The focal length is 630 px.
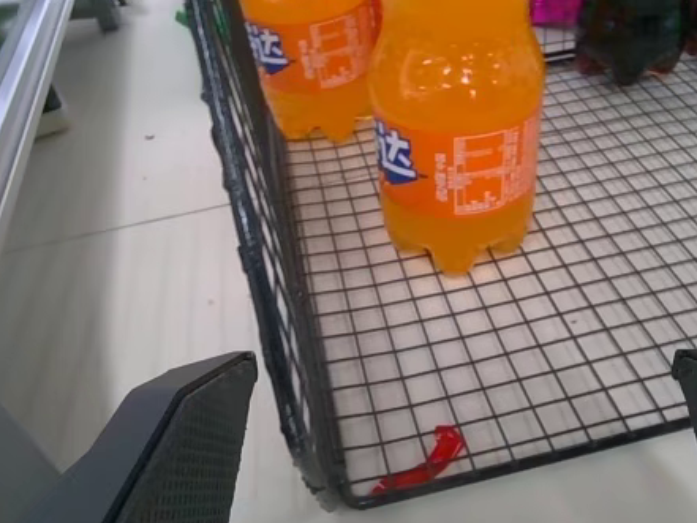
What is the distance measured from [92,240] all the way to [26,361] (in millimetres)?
72

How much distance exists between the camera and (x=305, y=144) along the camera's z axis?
0.341m

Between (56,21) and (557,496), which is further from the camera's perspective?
(56,21)

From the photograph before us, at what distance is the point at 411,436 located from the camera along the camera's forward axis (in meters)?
0.196

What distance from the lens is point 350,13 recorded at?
296mm

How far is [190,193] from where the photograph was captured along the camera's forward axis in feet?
1.048

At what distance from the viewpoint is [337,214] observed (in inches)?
11.49

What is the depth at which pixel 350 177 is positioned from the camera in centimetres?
31.2

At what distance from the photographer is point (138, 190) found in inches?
12.92

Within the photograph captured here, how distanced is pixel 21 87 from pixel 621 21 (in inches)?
11.18

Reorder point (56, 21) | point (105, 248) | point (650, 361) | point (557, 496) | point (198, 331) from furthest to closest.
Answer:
point (56, 21) > point (105, 248) > point (198, 331) > point (650, 361) > point (557, 496)

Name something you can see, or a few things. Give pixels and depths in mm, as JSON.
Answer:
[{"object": "rack stand orange soda bottles", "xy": [455, 100], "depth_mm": 200}]

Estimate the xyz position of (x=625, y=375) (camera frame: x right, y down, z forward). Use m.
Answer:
(0.094, 0.038, 0.201)

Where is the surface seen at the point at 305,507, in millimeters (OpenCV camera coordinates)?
(-13, 74, 183)

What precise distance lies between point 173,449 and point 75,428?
0.553 feet

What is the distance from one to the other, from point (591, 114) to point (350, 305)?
181 millimetres

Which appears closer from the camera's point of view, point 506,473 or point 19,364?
point 506,473

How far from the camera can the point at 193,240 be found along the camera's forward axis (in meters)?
0.291
